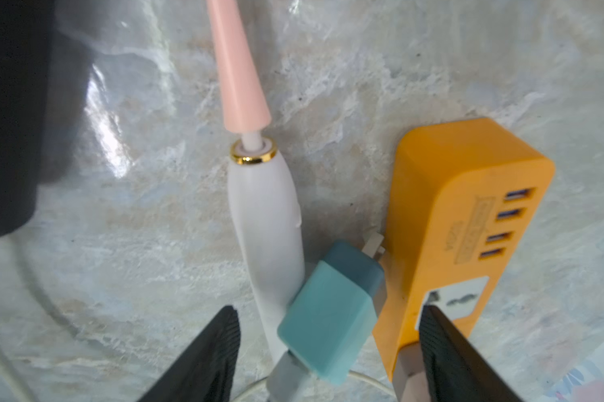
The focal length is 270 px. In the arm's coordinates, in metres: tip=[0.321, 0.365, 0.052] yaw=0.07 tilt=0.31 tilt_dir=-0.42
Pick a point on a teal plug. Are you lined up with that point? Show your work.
Teal plug: pixel (324, 330)
Spot straight below the gripper: (324, 278)
Gap right in the image: about -0.003 m
Gap up in the image: about -0.011 m
Image right, in the arm's axes = (cos(yaw), sin(yaw)) = (cos(0.07), sin(0.07)) = (0.998, 0.070)
Image up, in the arm's axes = (-sin(yaw), cos(yaw)) = (-0.070, 0.998)
Move = gap right * image right + gap up * image up = -0.003 * (0.998, 0.070) + (-0.011) * (-0.070, 0.998) = (-0.002, -0.011) m
New position = tip + move = (0.321, 0.365) + (-0.002, -0.011) = (0.319, 0.354) m
Length of the move = sqrt((-0.002)^2 + (-0.011)^2) = 0.011 m
Lined up (within 0.02 m)? 0.011 < 0.02, so yes
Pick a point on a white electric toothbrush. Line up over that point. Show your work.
White electric toothbrush: pixel (260, 182)
Spot straight below the gripper: (324, 278)
Gap right in the image: about -0.019 m
Gap up in the image: about 0.044 m
Image right, in the arm's axes = (cos(yaw), sin(yaw)) = (cos(0.07), sin(0.07)) = (0.998, 0.070)
Image up, in the arm's axes = (-sin(yaw), cos(yaw)) = (-0.070, 0.998)
Move = gap right * image right + gap up * image up = -0.019 * (0.998, 0.070) + 0.044 * (-0.070, 0.998) = (-0.022, 0.043) m
New position = tip + move = (0.321, 0.365) + (-0.022, 0.043) = (0.299, 0.408) m
Length of the move = sqrt((-0.022)^2 + 0.043^2) = 0.048 m
Lined up before moving (within 0.02 m)? 0.048 >= 0.02, so no
